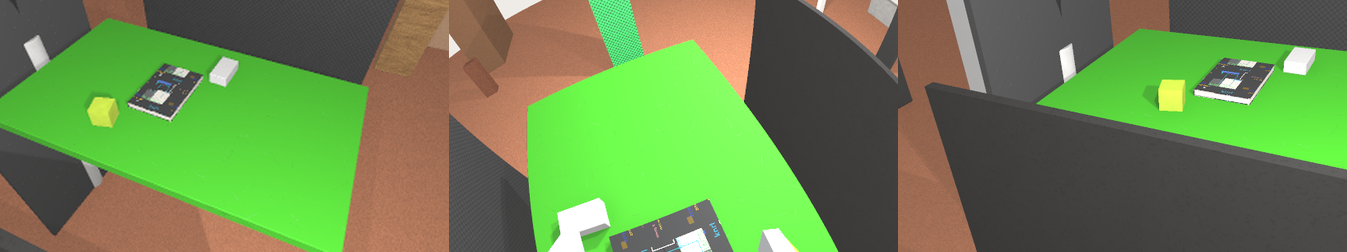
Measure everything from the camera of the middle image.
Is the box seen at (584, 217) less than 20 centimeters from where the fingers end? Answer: no
